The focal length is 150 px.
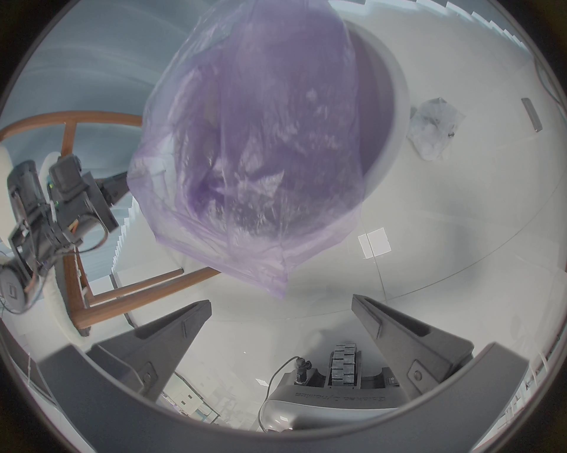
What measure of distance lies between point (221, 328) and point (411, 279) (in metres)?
0.73

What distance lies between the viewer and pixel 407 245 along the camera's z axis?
271mm

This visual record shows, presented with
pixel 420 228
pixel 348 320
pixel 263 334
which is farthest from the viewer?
pixel 263 334

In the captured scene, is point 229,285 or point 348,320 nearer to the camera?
point 348,320

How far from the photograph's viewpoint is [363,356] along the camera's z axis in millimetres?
337

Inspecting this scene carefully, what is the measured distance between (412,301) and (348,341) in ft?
0.68

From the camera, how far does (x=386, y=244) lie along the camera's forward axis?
0.950 feet

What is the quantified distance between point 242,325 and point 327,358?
1.118 feet

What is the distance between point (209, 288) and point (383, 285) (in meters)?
0.63

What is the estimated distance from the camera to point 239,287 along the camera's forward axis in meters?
0.51

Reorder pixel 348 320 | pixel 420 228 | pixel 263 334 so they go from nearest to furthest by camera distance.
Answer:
pixel 420 228
pixel 348 320
pixel 263 334

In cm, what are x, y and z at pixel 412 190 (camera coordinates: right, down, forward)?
(26.5, -7.5, 25.2)

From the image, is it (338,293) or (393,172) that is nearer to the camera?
(393,172)

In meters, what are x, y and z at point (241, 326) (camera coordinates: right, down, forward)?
(-0.169, 0.402, 0.538)

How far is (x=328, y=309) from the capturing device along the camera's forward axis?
372 mm

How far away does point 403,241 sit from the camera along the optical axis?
0.27 meters

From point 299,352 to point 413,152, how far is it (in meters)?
0.64

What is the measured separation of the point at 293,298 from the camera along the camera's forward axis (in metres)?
0.42

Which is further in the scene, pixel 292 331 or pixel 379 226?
pixel 292 331

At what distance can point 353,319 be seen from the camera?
1.135 feet

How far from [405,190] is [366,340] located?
1.305 ft

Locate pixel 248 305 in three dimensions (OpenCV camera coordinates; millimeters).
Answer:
(-122, 281, 504)

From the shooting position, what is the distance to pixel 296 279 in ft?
1.32
